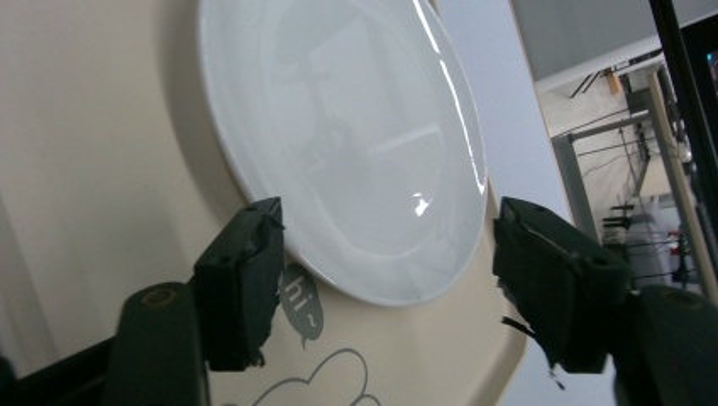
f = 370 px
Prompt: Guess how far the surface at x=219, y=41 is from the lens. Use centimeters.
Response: The surface at x=219, y=41 appears at a camera distance of 14.4cm.

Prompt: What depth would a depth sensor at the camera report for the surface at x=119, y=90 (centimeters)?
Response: Relative to the camera, the surface at x=119, y=90 sits at a depth of 11.9cm.

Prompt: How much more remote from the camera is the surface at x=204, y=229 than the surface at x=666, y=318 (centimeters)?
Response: The offset in depth of the surface at x=204, y=229 relative to the surface at x=666, y=318 is 6.9cm.

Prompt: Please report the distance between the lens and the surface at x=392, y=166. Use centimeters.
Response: The z-distance from the camera to the surface at x=392, y=166 is 21.4cm.

